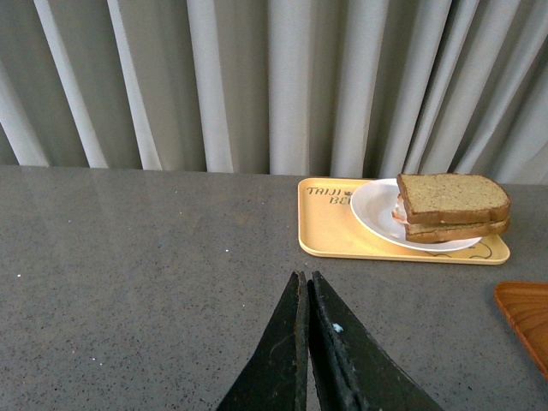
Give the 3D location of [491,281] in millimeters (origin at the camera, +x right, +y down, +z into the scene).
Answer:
(287, 94, 447)

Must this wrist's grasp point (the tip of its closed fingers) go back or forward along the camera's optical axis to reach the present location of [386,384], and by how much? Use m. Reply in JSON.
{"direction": "back", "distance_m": 0.042}

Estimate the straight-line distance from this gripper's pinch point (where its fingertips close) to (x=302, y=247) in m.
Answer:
0.392

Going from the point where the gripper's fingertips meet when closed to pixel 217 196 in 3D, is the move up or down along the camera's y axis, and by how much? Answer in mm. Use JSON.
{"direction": "up", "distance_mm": 47}

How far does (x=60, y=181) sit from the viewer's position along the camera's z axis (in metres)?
0.683

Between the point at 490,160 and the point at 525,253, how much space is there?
0.855ft

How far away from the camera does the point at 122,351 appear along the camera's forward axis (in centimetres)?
35.4

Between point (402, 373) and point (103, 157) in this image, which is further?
point (103, 157)

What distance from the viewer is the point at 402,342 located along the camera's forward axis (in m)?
0.363

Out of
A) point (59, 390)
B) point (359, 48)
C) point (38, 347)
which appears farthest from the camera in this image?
point (359, 48)

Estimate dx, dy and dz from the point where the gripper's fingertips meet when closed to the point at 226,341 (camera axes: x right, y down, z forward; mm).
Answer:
(-59, 119, 264)

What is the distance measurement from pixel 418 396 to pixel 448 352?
35.6 cm

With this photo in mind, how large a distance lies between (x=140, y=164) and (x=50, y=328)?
0.429 metres

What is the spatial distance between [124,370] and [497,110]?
2.269 feet

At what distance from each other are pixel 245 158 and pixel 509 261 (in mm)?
486

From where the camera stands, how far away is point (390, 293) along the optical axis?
1.394ft

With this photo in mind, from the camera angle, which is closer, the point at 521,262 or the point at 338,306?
the point at 338,306

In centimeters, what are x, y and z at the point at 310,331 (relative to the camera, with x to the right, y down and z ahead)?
(0.9, 3.0, 8.4)

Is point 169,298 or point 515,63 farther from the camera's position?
point 515,63

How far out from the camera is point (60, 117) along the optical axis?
2.252 feet

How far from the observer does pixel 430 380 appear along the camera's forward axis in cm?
32.8

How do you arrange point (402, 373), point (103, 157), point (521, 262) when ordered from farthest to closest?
point (103, 157) → point (521, 262) → point (402, 373)

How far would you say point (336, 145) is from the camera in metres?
0.670

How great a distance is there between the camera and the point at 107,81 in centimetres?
63.0

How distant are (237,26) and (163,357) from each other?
19.45 inches

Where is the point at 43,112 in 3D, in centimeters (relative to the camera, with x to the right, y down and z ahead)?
(-46.0, -19.5, 67.5)

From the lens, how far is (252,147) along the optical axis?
69.6 centimetres
